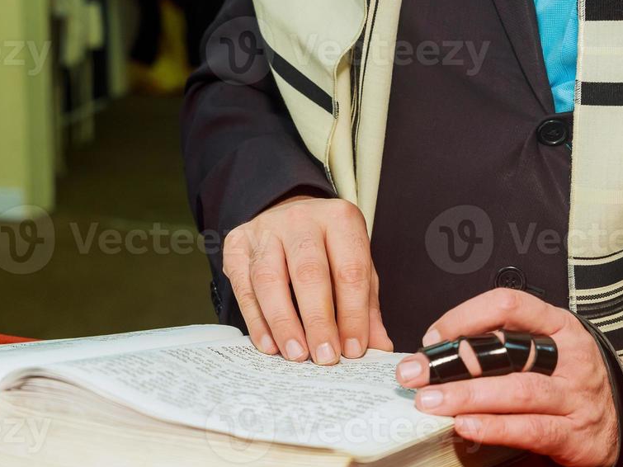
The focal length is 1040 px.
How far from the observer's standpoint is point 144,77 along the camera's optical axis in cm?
681

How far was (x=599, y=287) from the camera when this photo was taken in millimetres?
766

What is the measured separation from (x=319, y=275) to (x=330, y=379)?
104 millimetres

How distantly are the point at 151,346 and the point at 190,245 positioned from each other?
3491 mm

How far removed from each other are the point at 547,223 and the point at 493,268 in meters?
0.06

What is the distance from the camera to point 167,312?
334 cm

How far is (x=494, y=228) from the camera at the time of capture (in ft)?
2.72

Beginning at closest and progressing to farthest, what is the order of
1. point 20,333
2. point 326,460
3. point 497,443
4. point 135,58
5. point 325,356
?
1. point 326,460
2. point 497,443
3. point 325,356
4. point 20,333
5. point 135,58

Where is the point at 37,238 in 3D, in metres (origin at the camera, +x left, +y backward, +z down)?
(1.12, -4.26, 0.02)

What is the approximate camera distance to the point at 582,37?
766mm

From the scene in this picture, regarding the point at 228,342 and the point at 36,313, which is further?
the point at 36,313

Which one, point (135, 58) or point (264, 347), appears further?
point (135, 58)

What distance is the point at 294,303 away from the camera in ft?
2.37

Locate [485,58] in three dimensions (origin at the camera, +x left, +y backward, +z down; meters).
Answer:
(-0.14, -0.86, -0.14)

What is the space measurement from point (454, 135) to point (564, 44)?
11cm

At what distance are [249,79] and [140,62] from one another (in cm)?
597

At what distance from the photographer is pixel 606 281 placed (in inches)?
30.1

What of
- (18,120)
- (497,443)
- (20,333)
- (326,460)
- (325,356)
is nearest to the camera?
(326,460)

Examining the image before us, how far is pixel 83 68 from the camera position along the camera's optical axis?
553 centimetres

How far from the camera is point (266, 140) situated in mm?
902

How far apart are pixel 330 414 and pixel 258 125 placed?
48cm

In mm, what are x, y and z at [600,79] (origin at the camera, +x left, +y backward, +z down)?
(-209, -760, -111)

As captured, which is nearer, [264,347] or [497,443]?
[497,443]
